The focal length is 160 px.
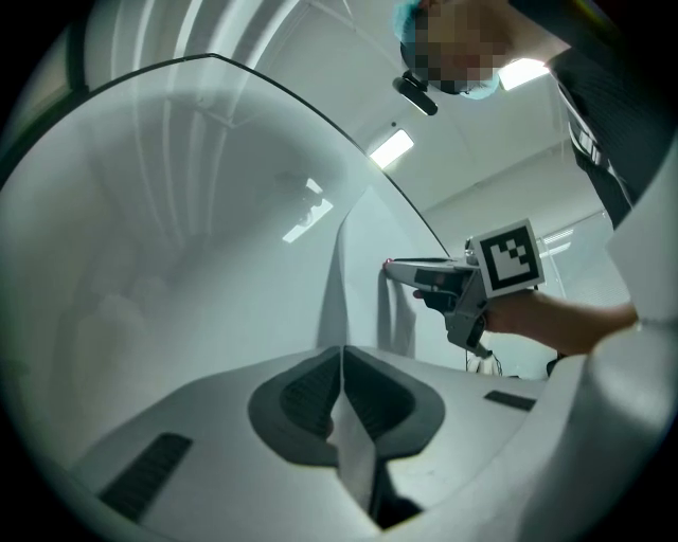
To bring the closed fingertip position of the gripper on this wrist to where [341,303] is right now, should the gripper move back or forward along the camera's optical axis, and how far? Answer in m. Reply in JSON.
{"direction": "forward", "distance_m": 0.062}

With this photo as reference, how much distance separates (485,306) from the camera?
0.434 feet

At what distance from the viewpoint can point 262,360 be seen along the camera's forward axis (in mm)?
103

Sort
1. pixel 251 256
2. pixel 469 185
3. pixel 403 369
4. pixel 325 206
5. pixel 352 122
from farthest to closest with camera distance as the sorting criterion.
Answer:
pixel 469 185 → pixel 352 122 → pixel 325 206 → pixel 251 256 → pixel 403 369

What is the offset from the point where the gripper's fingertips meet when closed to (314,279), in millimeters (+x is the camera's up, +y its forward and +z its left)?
(43, 48, 33)

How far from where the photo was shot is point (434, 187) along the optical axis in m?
2.05

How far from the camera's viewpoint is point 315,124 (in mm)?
259

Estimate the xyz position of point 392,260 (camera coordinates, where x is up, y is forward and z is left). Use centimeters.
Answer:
(1.4, 24.5, -8.4)

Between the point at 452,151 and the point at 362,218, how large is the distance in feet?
7.77

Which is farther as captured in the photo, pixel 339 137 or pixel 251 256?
pixel 339 137

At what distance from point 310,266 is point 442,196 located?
9.252 feet

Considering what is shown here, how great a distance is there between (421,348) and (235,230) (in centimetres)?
33.1

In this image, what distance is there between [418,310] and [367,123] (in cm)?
211.2

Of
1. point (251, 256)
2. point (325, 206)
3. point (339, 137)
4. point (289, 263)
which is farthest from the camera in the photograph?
point (339, 137)

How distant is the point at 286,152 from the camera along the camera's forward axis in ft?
0.60

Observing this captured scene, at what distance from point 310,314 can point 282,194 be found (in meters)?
0.13

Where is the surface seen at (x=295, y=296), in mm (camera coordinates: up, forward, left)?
(-24, 139, 40)

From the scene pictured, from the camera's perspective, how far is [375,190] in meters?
0.33

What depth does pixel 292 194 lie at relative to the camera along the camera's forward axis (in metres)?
0.17

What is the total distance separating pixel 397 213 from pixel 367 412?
1.305ft

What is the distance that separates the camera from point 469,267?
147mm

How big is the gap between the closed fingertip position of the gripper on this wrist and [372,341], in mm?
89

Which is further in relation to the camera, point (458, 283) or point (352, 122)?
point (352, 122)

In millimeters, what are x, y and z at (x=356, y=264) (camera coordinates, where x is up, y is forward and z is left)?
(7, 208, -22)

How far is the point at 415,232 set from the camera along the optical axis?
43.2 cm

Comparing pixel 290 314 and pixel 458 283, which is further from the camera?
pixel 458 283

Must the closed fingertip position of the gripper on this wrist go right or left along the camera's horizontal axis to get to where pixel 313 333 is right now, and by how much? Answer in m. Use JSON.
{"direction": "left", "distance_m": 0.032}
